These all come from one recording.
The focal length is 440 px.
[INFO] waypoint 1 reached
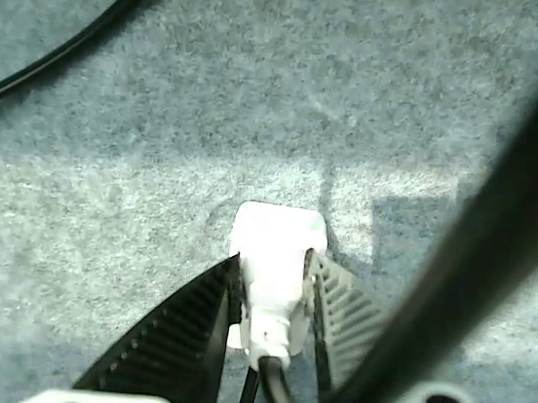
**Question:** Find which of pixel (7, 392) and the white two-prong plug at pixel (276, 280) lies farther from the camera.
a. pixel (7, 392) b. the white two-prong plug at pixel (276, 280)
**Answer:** a

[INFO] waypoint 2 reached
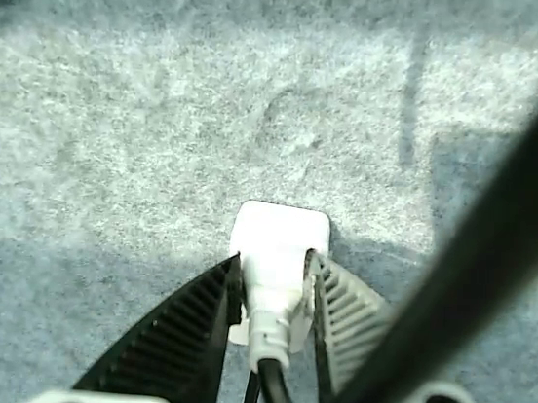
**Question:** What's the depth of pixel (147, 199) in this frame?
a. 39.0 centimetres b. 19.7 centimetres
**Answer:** b

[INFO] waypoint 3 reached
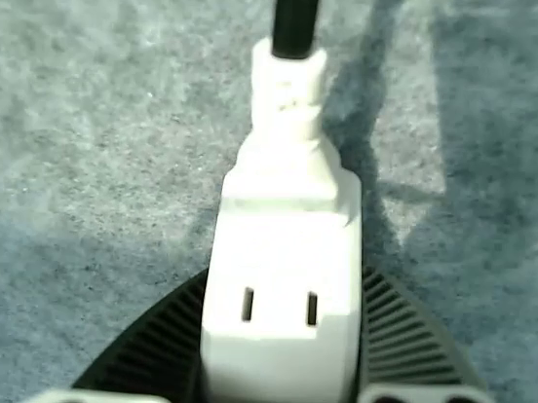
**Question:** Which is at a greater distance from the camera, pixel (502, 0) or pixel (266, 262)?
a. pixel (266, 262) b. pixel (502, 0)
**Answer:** a

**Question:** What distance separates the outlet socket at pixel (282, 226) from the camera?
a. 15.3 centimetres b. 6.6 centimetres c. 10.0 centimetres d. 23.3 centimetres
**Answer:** c

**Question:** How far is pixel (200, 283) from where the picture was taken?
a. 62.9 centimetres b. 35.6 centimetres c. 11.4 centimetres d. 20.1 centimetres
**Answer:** c

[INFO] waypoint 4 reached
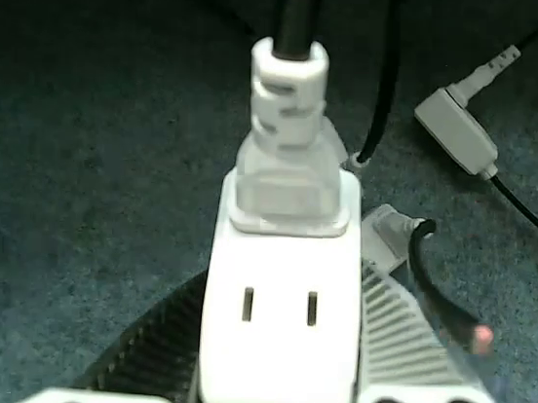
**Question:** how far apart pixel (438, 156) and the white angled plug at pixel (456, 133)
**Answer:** 2.2 centimetres.

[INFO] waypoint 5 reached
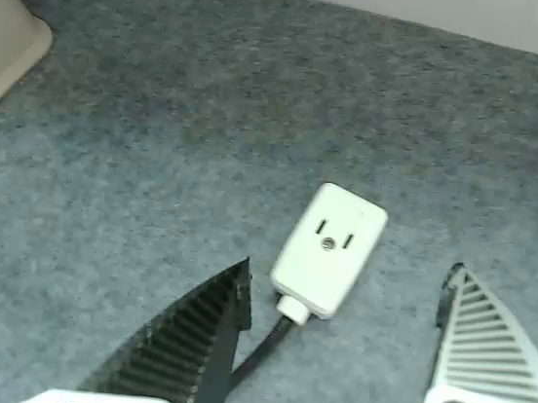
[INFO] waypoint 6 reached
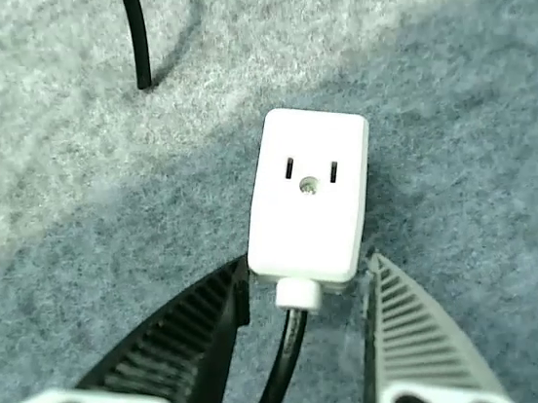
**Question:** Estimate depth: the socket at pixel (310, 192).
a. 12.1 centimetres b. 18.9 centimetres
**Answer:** a

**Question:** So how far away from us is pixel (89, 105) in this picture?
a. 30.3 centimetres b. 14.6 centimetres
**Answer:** b

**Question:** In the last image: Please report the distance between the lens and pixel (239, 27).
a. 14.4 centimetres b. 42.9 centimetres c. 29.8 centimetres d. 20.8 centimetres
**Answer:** a

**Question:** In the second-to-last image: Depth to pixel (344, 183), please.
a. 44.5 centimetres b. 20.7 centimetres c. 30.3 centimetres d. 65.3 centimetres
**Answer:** b

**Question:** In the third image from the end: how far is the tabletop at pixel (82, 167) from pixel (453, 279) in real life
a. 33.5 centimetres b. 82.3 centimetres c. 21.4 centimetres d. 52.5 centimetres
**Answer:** c

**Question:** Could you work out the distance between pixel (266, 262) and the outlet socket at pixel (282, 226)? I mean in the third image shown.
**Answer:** 0.9 centimetres.

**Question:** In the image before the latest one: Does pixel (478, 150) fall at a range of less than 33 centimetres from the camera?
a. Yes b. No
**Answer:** a

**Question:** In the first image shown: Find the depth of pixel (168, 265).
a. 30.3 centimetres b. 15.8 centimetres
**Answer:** b

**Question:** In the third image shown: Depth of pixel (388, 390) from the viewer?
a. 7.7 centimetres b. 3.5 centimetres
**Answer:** a

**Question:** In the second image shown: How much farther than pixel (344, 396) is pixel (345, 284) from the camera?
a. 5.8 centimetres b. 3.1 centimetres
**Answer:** b

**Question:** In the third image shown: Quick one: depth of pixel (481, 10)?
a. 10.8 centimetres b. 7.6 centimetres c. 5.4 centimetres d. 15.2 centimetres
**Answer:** b

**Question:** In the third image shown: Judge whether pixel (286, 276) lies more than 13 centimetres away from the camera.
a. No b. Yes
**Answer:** a

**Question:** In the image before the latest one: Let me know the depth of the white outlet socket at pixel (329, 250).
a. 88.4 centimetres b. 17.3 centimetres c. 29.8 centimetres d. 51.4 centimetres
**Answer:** b

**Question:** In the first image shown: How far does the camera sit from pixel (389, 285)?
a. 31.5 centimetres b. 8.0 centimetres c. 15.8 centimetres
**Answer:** c

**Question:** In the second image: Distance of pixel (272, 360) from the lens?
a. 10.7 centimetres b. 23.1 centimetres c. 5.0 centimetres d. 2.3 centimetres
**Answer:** a

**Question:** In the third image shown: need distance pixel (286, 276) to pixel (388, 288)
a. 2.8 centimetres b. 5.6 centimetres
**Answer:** a

